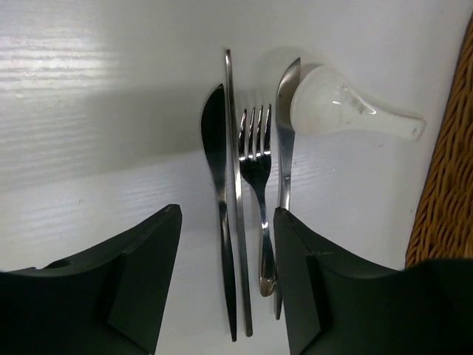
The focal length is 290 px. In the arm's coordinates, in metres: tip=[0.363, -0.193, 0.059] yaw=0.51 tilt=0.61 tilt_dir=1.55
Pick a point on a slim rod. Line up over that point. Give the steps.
Slim rod: pixel (237, 192)
Spot straight below the gripper: (204, 182)
Gap right in the picture ≈ 0.023 m
Gap up in the picture ≈ -0.010 m
Picture right, in the arm's axes = (cos(yaw), sin(yaw)) = (cos(0.51), sin(0.51)) = (0.873, 0.488)
Picture up, in the arm's axes = (-sin(yaw), cos(yaw)) = (-0.488, 0.873)
Move = gap right × picture right + gap up × picture up = 0.023 × (0.873, 0.488) + (-0.010) × (-0.488, 0.873) = (0.025, 0.002) m
Target = tip + move = (0.363, -0.193) + (0.025, 0.002) = (0.388, -0.191) m
Distance to move = √(0.025² + 0.002²) = 0.025 m
Lined up before the move (within 0.02 m)? 0.025 ≥ 0.02, so no
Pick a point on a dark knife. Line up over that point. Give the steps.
Dark knife: pixel (213, 151)
Spot straight below the gripper: (204, 182)
Gap right in the picture ≈ 0.006 m
Gap up in the picture ≈ 0.021 m
Picture right, in the arm's axes = (cos(yaw), sin(yaw)) = (cos(0.51), sin(0.51)) = (0.873, 0.488)
Picture up, in the arm's axes = (-sin(yaw), cos(yaw)) = (-0.488, 0.873)
Move = gap right × picture right + gap up × picture up = 0.006 × (0.873, 0.488) + 0.021 × (-0.488, 0.873) = (-0.005, 0.021) m
Target = tip + move = (0.363, -0.193) + (-0.005, 0.021) = (0.358, -0.172) m
Distance to move = √((-0.005)² + 0.021²) = 0.022 m
Lined up before the move (within 0.02 m)? 0.022 ≥ 0.02, so no
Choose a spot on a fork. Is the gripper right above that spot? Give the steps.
Fork: pixel (256, 159)
Spot straight below the gripper: (204, 182)
Gap right in the picture ≈ 0.035 m
Gap up in the picture ≈ 0.014 m
Picture right, in the arm's axes = (cos(yaw), sin(yaw)) = (cos(0.51), sin(0.51)) = (0.873, 0.488)
Picture up, in the arm's axes = (-sin(yaw), cos(yaw)) = (-0.488, 0.873)
Move = gap right × picture right + gap up × picture up = 0.035 × (0.873, 0.488) + 0.014 × (-0.488, 0.873) = (0.024, 0.029) m
Target = tip + move = (0.363, -0.193) + (0.024, 0.029) = (0.387, -0.164) m
Distance to move = √(0.024² + 0.029²) = 0.038 m
Lined up (within 0.02 m)? 0.038 ≥ 0.02, so no
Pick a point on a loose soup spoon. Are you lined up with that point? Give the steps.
Loose soup spoon: pixel (340, 111)
Spot straight below the gripper: (204, 182)
Gap right in the picture ≈ 0.090 m
Gap up in the picture ≈ 0.045 m
Picture right, in the arm's axes = (cos(yaw), sin(yaw)) = (cos(0.51), sin(0.51)) = (0.873, 0.488)
Picture up, in the arm's axes = (-sin(yaw), cos(yaw)) = (-0.488, 0.873)
Move = gap right × picture right + gap up × picture up = 0.090 × (0.873, 0.488) + 0.045 × (-0.488, 0.873) = (0.057, 0.083) m
Target = tip + move = (0.363, -0.193) + (0.057, 0.083) = (0.420, -0.110) m
Distance to move = √(0.057² + 0.083²) = 0.101 m
Lined up (within 0.02 m)? 0.101 ≥ 0.02, so no
